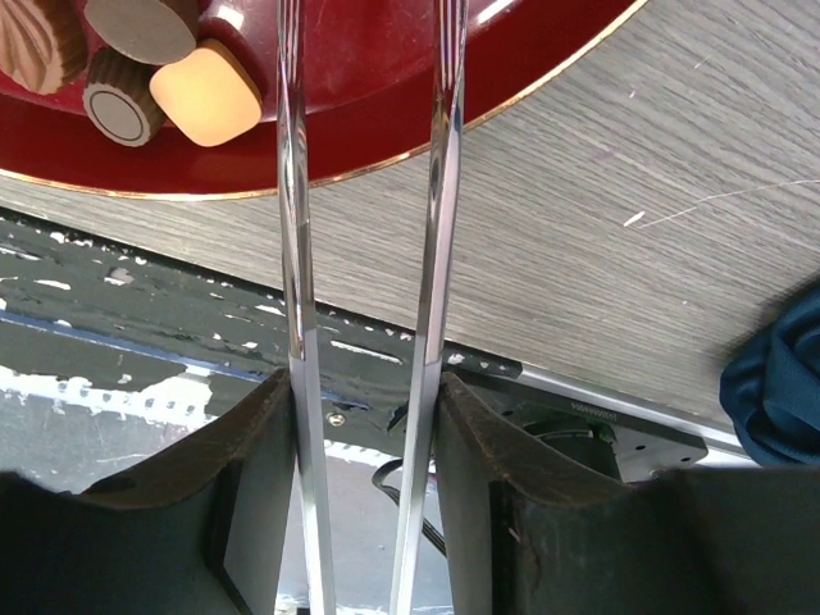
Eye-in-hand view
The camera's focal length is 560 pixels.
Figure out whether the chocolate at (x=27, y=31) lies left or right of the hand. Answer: left
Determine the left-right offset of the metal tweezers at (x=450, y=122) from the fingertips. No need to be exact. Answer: 2 cm to the right
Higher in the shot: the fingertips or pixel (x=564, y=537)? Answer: the fingertips
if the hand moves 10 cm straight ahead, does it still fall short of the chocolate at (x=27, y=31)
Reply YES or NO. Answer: NO
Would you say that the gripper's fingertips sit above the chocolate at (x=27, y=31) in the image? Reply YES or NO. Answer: NO
